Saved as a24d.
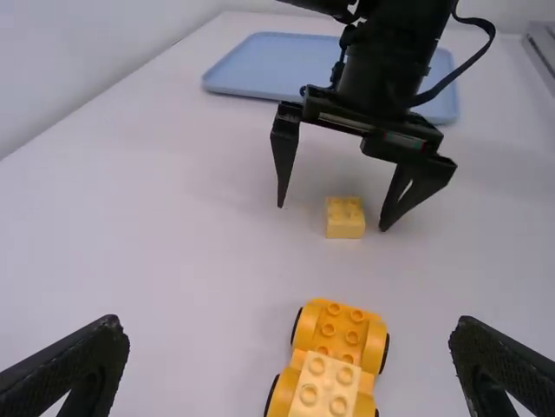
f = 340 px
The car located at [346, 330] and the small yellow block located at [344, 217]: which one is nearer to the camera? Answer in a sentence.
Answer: In the depth comparison of the car located at [346, 330] and the small yellow block located at [344, 217], the closer one is the car.
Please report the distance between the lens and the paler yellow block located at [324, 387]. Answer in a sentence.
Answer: The paler yellow block located at [324, 387] appears at a camera distance of 18.0 cm.
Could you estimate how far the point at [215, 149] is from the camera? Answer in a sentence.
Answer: The camera is separated from the point at [215, 149] by 40.4 cm.
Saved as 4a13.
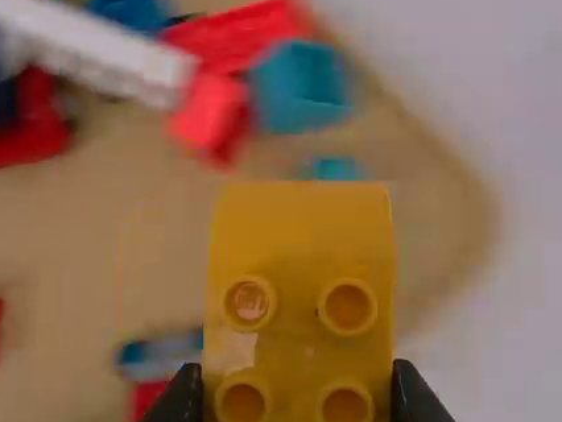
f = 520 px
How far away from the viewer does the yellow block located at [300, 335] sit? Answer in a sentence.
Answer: Seen from the camera, the yellow block located at [300, 335] lies at a depth of 8.7 cm.
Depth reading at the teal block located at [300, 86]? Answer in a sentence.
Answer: The depth of the teal block located at [300, 86] is 22.1 cm.
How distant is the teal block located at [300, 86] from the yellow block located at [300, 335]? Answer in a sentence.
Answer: The segment joining the yellow block located at [300, 335] and the teal block located at [300, 86] has a length of 15.3 cm.
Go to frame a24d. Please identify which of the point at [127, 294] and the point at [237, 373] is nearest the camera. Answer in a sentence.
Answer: Comparing the point at [127, 294] and the point at [237, 373], the smaller distance from the camera belongs to the point at [237, 373].
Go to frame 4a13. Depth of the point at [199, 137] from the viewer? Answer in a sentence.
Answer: The distance from the camera to the point at [199, 137] is 21.3 cm.
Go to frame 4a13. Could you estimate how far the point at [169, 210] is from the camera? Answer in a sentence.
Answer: The point at [169, 210] lies at roughly 24.2 cm from the camera.
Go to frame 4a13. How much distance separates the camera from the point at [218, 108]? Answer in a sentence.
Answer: The point at [218, 108] has a depth from the camera of 21.5 cm.
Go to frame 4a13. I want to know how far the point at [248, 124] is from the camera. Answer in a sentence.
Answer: The camera is separated from the point at [248, 124] by 24.2 cm.
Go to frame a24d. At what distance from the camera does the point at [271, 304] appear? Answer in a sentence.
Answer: The distance from the camera to the point at [271, 304] is 25.8 cm.
